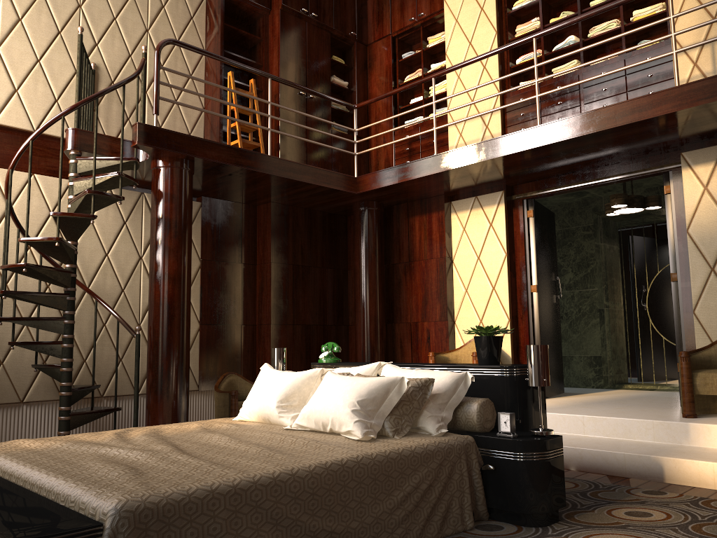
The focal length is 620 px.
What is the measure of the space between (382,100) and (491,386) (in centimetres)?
460

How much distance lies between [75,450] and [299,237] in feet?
13.6

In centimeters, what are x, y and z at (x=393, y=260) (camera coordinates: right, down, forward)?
(36, -9, 640)

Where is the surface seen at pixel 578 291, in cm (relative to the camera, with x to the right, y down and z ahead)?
(238, 24, 674)

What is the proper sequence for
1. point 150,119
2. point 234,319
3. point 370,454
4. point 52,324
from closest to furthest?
1. point 370,454
2. point 52,324
3. point 150,119
4. point 234,319

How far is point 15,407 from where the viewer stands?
4.65 m

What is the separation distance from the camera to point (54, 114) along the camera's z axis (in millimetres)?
5031

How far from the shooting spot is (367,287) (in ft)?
20.2

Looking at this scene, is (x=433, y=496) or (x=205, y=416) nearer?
(x=433, y=496)

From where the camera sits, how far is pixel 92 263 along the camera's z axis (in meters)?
5.13

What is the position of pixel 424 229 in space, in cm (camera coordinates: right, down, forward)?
(65, -39, 614)

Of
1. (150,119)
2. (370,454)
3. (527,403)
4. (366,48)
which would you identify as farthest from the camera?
(366,48)

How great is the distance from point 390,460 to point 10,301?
3642 mm

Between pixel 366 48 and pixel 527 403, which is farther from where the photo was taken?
pixel 366 48

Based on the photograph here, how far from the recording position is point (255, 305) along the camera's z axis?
6.24 metres

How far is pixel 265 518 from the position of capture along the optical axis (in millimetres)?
1895

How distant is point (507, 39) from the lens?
587 centimetres

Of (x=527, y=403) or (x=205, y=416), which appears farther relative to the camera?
(x=205, y=416)

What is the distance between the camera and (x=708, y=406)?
13.6ft

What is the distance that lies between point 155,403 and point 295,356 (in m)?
1.93

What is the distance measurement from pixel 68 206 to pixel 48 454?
2615 mm

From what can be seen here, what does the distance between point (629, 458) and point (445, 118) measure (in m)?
3.84

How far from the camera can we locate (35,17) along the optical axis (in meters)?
4.99
